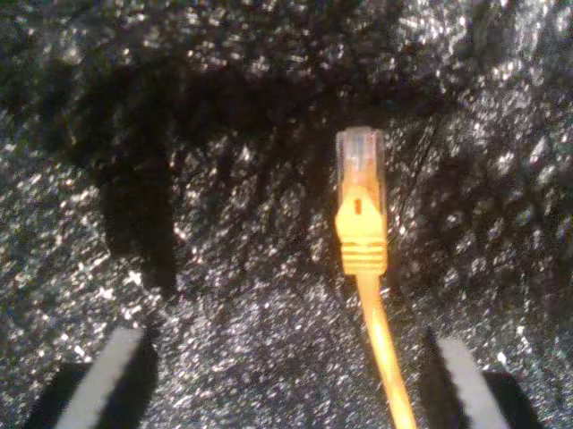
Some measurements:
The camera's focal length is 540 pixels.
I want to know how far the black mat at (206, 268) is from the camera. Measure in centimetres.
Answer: 15.4
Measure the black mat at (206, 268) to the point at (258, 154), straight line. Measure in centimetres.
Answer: 3.7
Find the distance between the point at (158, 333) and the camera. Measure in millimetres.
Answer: 162
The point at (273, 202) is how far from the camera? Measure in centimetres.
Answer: 14.7
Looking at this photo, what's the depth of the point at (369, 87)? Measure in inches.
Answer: 5.4
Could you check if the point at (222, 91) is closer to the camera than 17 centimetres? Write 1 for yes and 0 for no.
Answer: 1
